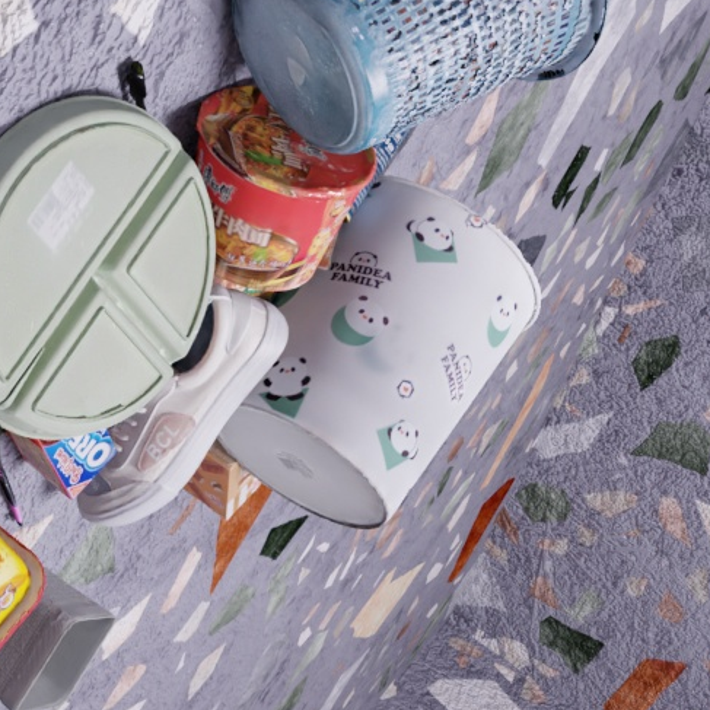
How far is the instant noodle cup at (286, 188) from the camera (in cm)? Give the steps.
Edges: (252, 82), (252, 294)
Physical span ≈ 16.1 cm
Apparent span = 294 - 82 = 212 px
Focal length ≈ 1340 px
Distance from the camera = focal length × physical span / apparent span = 1340 × 16.1 / 212 = 101.8 cm
